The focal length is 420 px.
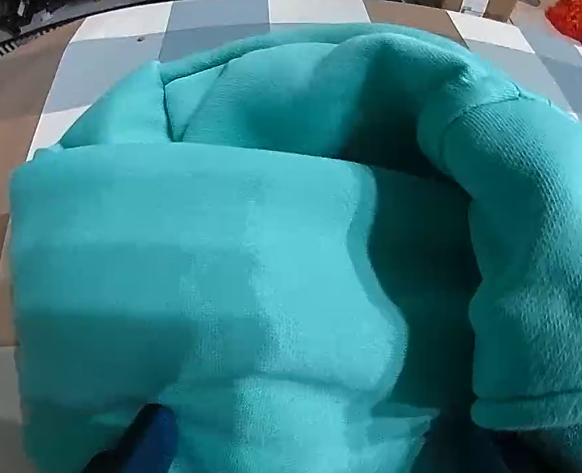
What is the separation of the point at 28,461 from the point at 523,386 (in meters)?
0.144

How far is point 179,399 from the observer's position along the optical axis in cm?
9.4

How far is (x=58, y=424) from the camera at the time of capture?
0.322 ft

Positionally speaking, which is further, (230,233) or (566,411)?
(230,233)

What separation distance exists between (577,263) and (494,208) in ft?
0.082

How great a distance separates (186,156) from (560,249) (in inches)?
3.65

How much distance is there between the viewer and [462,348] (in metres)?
0.095

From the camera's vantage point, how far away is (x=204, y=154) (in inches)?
4.24

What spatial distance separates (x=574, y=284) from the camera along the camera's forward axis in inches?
2.74

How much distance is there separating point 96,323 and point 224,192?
0.047m

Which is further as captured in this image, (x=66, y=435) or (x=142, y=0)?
(x=142, y=0)

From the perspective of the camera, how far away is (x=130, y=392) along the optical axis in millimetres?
96

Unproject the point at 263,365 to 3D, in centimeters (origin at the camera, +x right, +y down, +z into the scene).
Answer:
(-0.6, 2.9, 9.0)

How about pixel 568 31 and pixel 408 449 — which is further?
pixel 568 31

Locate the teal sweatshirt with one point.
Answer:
[251, 282]

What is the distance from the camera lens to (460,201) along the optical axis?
10.6 centimetres

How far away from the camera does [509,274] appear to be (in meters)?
0.082

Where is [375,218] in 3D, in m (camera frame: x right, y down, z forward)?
(0.022, -0.005, 0.106)
